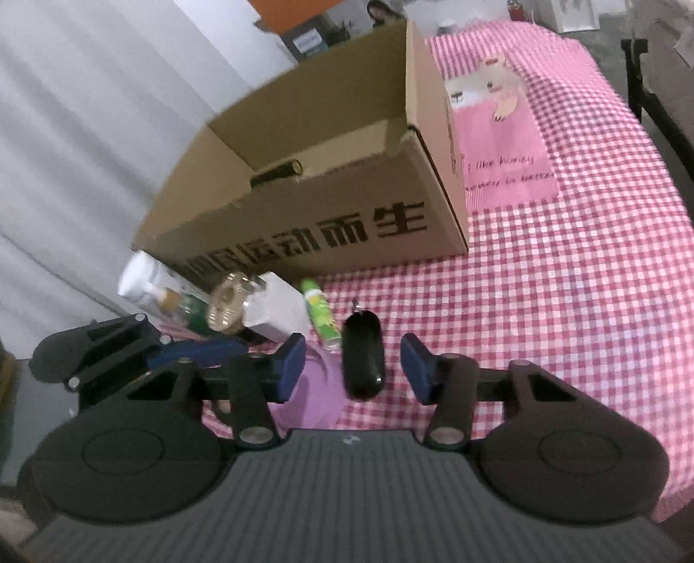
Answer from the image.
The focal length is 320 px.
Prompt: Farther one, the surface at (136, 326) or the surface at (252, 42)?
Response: surface at (252, 42)

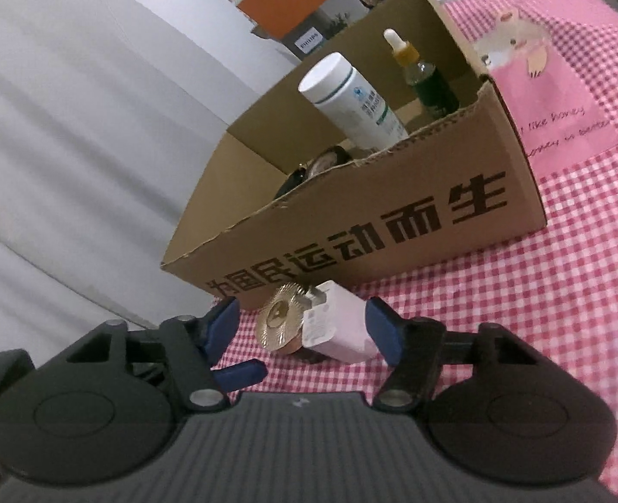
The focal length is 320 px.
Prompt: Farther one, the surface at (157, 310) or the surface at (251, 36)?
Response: surface at (251, 36)

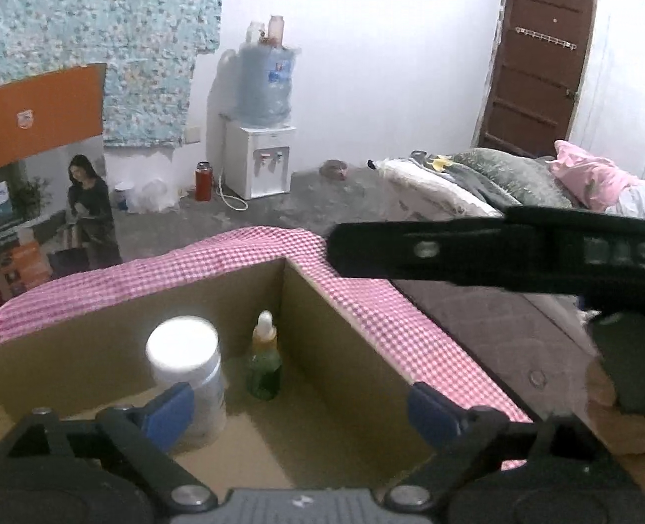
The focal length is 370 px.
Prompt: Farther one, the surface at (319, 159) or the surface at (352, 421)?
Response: surface at (319, 159)

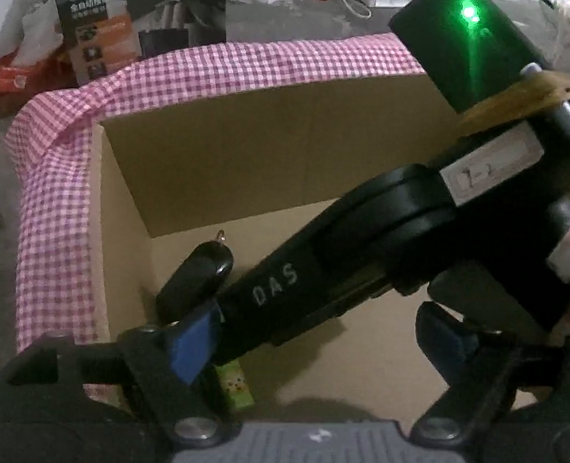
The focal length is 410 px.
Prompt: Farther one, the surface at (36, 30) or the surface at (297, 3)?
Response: surface at (297, 3)

